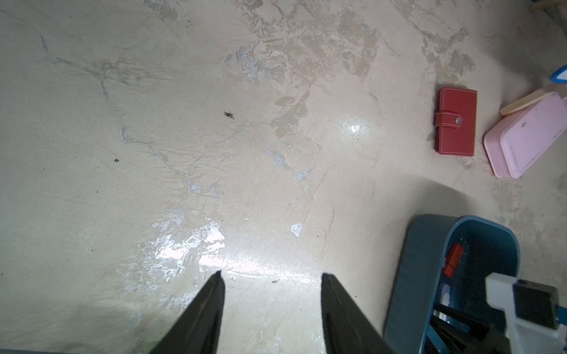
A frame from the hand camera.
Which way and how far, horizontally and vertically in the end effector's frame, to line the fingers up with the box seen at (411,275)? You'd move 0.201 m right and 0.176 m down.
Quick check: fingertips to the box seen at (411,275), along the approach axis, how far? 0.138 m in the pointing direction.
